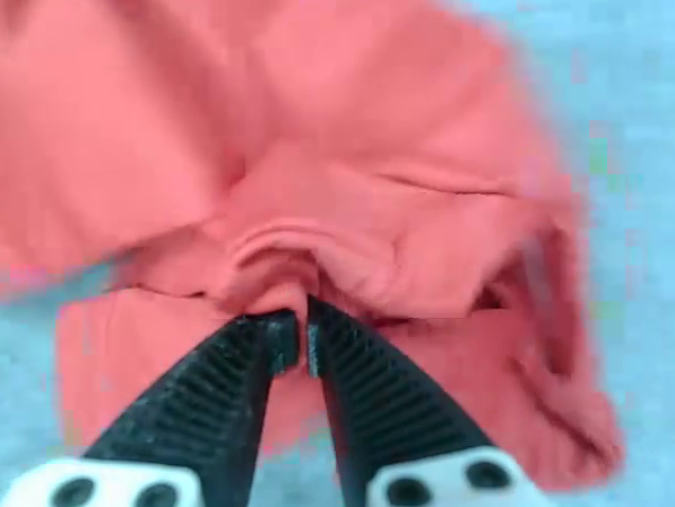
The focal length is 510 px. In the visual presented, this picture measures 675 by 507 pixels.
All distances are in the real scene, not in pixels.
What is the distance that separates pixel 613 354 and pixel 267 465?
0.493ft

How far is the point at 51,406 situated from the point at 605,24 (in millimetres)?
238

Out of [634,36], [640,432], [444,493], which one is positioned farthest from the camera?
[640,432]

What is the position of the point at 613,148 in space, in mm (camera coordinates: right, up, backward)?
(108, 41, -202)

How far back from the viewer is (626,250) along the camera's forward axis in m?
0.213

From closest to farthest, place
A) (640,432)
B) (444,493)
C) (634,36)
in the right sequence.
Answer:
(444,493) → (634,36) → (640,432)

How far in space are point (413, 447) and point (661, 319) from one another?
0.188 metres

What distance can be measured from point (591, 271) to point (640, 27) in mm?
94

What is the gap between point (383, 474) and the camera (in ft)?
0.251

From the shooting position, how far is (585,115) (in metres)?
0.197

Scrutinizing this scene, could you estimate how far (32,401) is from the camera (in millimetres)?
170

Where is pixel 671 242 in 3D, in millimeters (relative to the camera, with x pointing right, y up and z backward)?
(140, 5, -218)

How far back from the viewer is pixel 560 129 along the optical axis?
0.642 feet

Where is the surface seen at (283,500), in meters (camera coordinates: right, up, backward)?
(-0.021, -0.094, -0.199)

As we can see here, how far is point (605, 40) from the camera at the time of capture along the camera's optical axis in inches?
7.53

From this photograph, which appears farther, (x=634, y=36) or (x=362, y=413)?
(x=634, y=36)

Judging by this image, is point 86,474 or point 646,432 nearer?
point 86,474

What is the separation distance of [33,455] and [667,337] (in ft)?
0.831

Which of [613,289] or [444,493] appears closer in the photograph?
[444,493]

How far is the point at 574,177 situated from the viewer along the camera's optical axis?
0.201 metres

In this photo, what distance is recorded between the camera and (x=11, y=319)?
0.164 meters

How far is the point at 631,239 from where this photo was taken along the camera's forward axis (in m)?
0.213

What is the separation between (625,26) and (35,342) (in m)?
0.236
